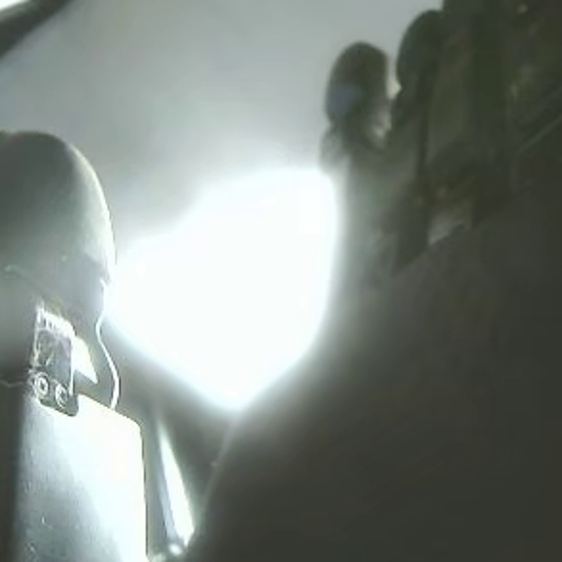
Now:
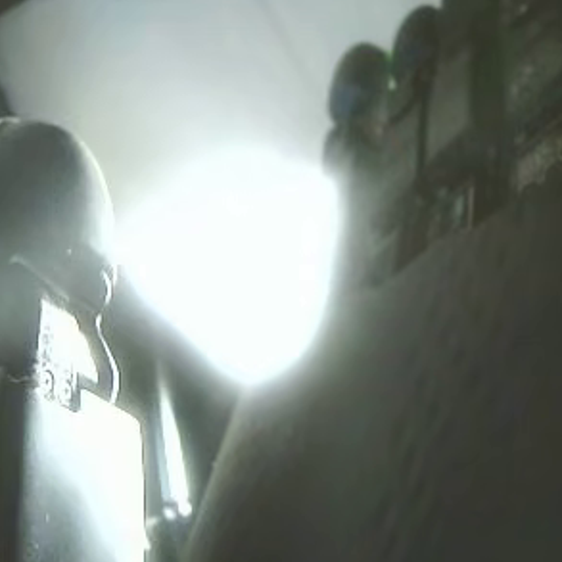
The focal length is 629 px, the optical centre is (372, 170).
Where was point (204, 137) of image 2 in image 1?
[167, 176]
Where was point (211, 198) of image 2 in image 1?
[182, 234]
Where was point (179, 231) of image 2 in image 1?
[156, 270]
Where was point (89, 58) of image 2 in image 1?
[54, 115]
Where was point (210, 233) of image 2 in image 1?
[185, 268]
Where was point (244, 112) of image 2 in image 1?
[201, 149]
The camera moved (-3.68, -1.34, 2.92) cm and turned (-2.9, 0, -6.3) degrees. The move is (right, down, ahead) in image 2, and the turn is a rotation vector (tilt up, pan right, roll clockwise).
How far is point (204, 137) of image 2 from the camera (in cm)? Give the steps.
In image 1: (167, 176)
Lens distortion: small
Corrected for the turn = (167, 176) rotated by (2.9, 0, 6.3) degrees = (169, 122)
Disparity in x = 169 - 204 = -35 px
Pixels from centre = 169 - 372 = -203 px
Depth = (focal length * move right - pixels from centre * move ahead) / disparity = (629 * (-3.68) - (-203) * 2.92) / (-35) = (-2314.72 - (-592.76)) / (-35) = -1721.96 / (-35) = 49.2 cm
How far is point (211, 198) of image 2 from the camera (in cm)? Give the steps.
In image 1: (182, 234)
Lens distortion: small
Corrected for the turn = (182, 234) rotated by (2.9, 0, 6.3) degrees = (178, 181)
Disparity in x = 178 - 211 = -33 px
Pixels from centre = 178 - 372 = -194 px
Depth = (focal length * move right - pixels from centre * move ahead) / disparity = (629 * (-3.68) - (-194) * 2.92) / (-33) = (-2314.72 - (-566.48)) / (-33) = -1748.24 / (-33) = 53.0 cm
